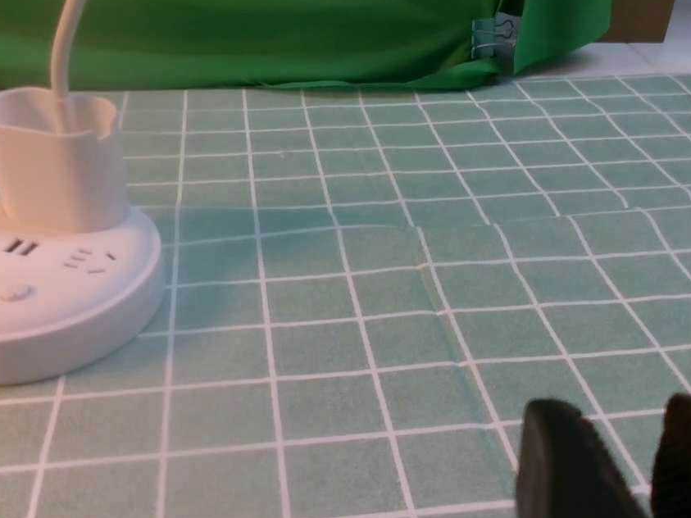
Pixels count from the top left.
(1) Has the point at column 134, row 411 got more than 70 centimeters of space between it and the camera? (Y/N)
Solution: N.
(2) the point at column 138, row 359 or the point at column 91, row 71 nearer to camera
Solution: The point at column 138, row 359.
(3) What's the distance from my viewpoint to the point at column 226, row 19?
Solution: Approximately 59.2 centimeters.
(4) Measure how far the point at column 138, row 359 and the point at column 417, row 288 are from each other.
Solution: Approximately 15.1 centimeters.
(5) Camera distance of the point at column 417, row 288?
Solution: Approximately 40.8 centimeters.
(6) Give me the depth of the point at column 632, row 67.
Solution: Approximately 68.4 centimeters.
